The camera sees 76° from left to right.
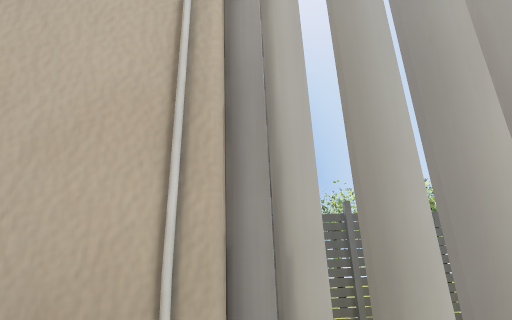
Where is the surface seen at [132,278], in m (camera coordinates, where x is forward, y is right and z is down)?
(0.231, -0.087, 0.083)

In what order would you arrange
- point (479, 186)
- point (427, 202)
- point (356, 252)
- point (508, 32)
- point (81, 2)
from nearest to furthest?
point (427, 202)
point (479, 186)
point (81, 2)
point (508, 32)
point (356, 252)

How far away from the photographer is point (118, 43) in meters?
0.298

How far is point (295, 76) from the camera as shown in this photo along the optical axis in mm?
285

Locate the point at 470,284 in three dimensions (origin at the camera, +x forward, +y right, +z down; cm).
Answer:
(28.7, 18.8, 10.9)

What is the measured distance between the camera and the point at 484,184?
0.279 metres

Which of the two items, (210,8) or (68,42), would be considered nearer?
(68,42)

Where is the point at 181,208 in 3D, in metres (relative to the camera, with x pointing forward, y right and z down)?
(0.251, -0.057, 0.037)

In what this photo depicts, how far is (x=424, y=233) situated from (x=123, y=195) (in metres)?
0.226

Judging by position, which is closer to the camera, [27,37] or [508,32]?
[27,37]

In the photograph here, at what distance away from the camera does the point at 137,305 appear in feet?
0.739

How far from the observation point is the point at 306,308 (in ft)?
0.770

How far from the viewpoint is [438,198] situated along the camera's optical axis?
32.7 cm

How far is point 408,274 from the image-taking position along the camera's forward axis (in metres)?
0.249

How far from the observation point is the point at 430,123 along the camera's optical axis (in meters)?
0.341

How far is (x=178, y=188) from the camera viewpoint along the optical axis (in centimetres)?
25.6

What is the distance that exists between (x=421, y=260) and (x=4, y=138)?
1.089 feet

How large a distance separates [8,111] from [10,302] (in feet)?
0.484

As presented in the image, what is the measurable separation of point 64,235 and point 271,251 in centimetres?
19.1

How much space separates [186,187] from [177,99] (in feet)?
0.245

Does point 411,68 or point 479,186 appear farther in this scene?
point 411,68

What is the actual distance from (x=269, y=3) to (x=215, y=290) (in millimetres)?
300

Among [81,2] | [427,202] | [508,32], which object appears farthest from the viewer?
[508,32]
